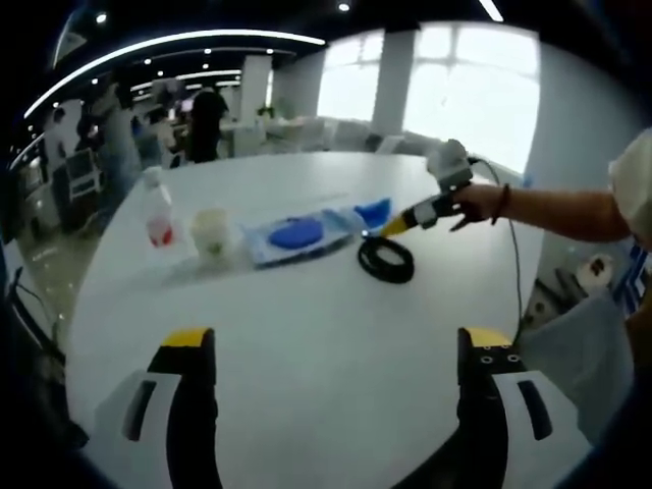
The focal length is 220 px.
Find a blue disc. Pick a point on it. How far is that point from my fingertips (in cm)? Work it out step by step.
Where the fingertips would meet: at (330, 322), depth: about 12.4 cm
Blue disc: at (302, 233), depth: about 41.0 cm
Forward = object depth - fingertip depth = 41.0 - 12.4 = 28.6 cm
Right of the fingertips: about -6.0 cm
Down from the fingertips: about -6.0 cm
Distance = sqrt(forward^2 + right^2 + down^2) = sqrt(28.6^2 + (-6.0)^2 + (-6.0)^2) = 29.8 cm
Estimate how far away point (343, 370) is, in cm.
21.1
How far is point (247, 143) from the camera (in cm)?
268.2
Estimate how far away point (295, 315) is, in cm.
27.0
